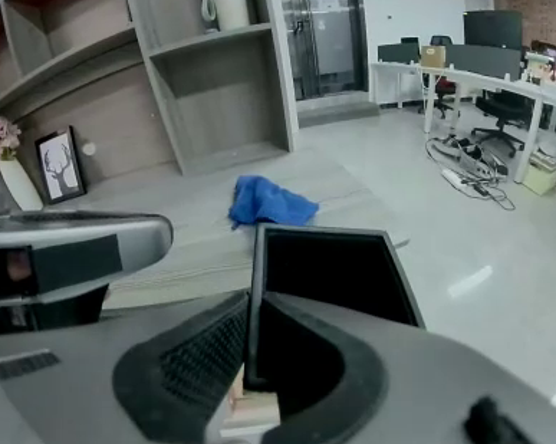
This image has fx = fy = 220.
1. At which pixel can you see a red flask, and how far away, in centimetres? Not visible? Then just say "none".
none
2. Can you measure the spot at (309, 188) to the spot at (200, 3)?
Approx. 49.1 cm
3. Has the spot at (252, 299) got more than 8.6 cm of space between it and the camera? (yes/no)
Yes
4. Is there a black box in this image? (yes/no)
Yes
